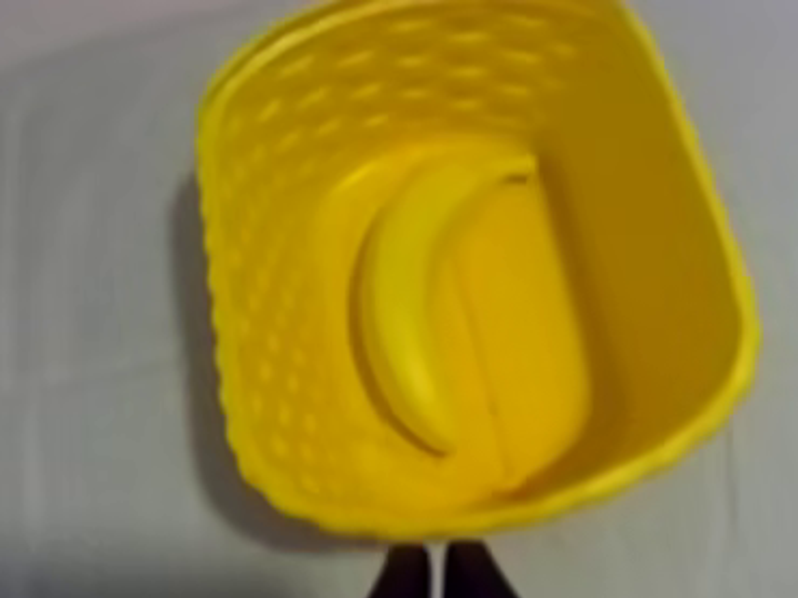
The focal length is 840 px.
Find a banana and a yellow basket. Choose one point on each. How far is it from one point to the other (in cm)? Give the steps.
Banana: pixel (404, 251), depth: about 39.6 cm
Yellow basket: pixel (486, 311), depth: about 40.1 cm
Difference in the image plane: about 4.9 cm
Depth difference = 40.1 - 39.6 = 0.5 cm
Straight-line distance = sqrt(difference in the image plane^2 + depth difference^2) = sqrt(4.9^2 + 0.5^2) = 4.9 cm
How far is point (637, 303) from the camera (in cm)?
35.6
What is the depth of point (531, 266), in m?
0.403
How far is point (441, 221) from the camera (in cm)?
40.2
